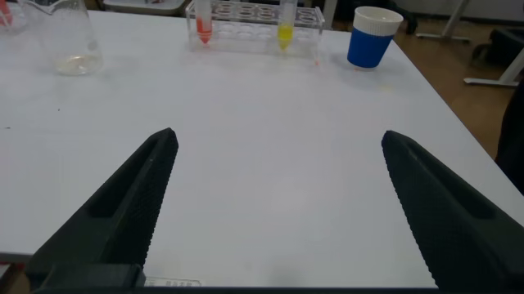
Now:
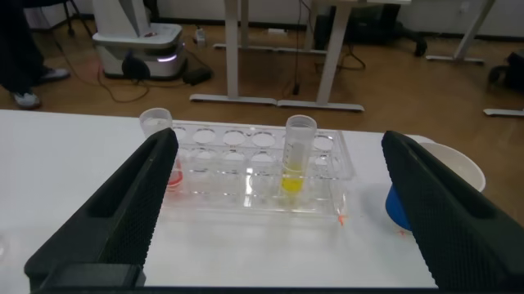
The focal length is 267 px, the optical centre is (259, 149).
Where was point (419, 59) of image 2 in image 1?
[410, 36]
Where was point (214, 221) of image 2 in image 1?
[232, 59]
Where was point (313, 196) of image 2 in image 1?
[298, 49]
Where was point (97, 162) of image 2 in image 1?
[147, 32]
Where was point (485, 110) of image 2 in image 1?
[465, 79]
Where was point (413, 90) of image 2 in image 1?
hidden
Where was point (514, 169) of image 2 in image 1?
[484, 126]
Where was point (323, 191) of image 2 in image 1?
[305, 42]
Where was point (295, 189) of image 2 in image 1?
[286, 38]
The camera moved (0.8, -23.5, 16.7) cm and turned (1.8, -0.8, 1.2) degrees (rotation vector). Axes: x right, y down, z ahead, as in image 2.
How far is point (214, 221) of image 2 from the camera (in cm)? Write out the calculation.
In image 1: (232, 59)
Lens distortion: small
Corrected for the turn = (232, 59) rotated by (-1.8, 0.8, -1.2) degrees = (234, 69)
Parallax in y = 69 - 221 = -152 px
Pixels from centre = 69 - 149 = -80 px
Depth = (focal length · move down - pixels from centre · move ahead) / parallax = (267 · (-23.5) - (-80) · 16.7) / (-152) = (-6274.5 - (-1336)) / (-152) = -4938.5 / (-152) = 32.5 cm
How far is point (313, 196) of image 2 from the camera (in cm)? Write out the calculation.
In image 1: (298, 49)
Lens distortion: small
Corrected for the turn = (298, 49) rotated by (-1.8, 0.8, -1.2) degrees = (299, 57)
Parallax in y = 57 - 196 = -139 px
Pixels from centre = 57 - 149 = -92 px
Depth = (focal length · move down - pixels from centre · move ahead) / parallax = (267 · (-23.5) - (-92) · 16.7) / (-139) = (-6274.5 - (-1536.4)) / (-139) = -4738.1 / (-139) = 34.1 cm
